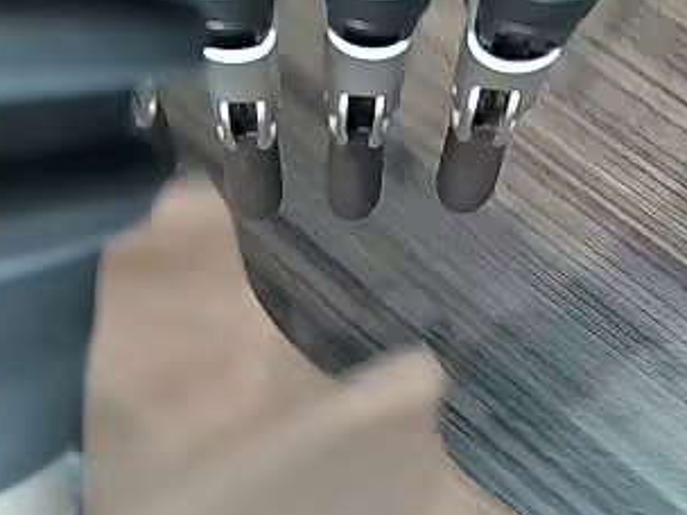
**Question:** I need the actual distance from pixel (x=661, y=428) to pixel (x=654, y=224), not the on-screen one.
(A) 0.315 m
(B) 0.575 m
(C) 0.094 m
(D) 0.172 m
**Answer:** D

**Question:** Depth ordering question: pixel (x=509, y=238) in front of pixel (x=32, y=409) relative to the camera?
(A) Yes
(B) No
**Answer:** B

**Question:** Depth-wise, how much farther is pixel (x=276, y=240) than pixel (x=661, y=428)?
(A) 0.123 m
(B) 0.411 m
(C) 0.224 m
**Answer:** A

**Question:** What's the camera depth reading for pixel (x=251, y=1)?
(A) 0.064 m
(B) 0.122 m
**Answer:** B

**Question:** Range to pixel (x=636, y=258)?
(A) 0.296 m
(B) 0.588 m
**Answer:** B

**Question:** What's the depth of pixel (x=654, y=224) in this frame?
(A) 0.584 m
(B) 0.065 m
(C) 0.281 m
(D) 0.135 m
**Answer:** A

**Question:** Can you measure pixel (x=251, y=1) to pixel (x=636, y=258)?
(A) 0.363 m
(B) 0.535 m
**Answer:** B

